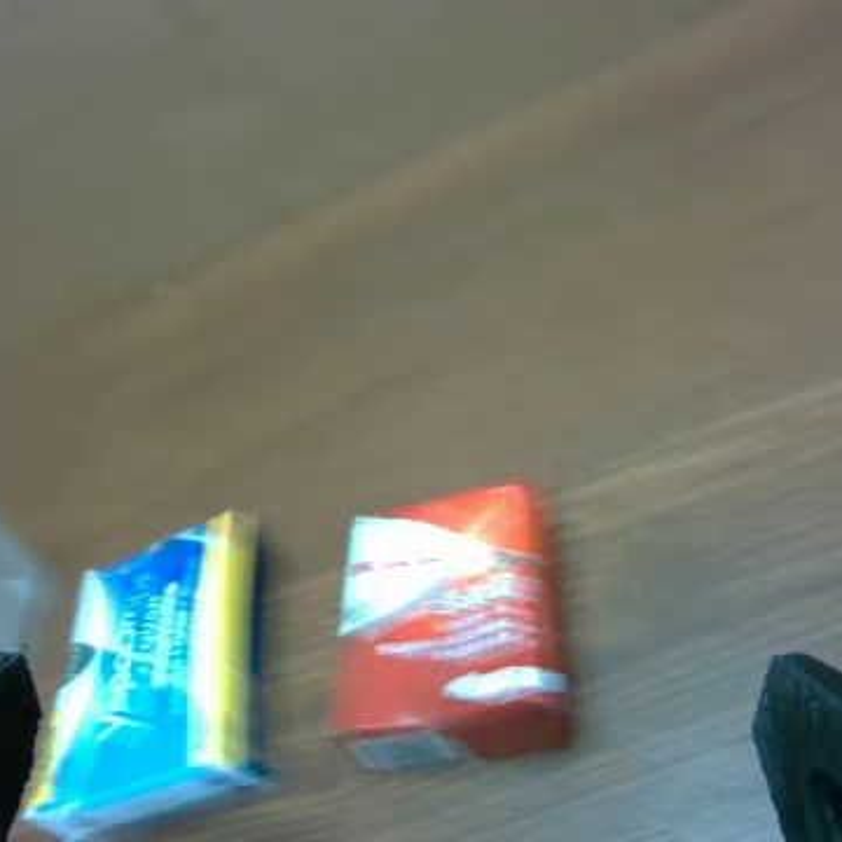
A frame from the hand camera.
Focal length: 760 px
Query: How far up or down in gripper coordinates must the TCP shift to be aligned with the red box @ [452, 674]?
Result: Move the gripper 9.8 centimetres down.
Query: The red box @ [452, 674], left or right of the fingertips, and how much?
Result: Approximately 2.0 centimetres to the right.
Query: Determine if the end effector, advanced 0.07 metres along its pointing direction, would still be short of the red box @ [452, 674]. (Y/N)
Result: Y
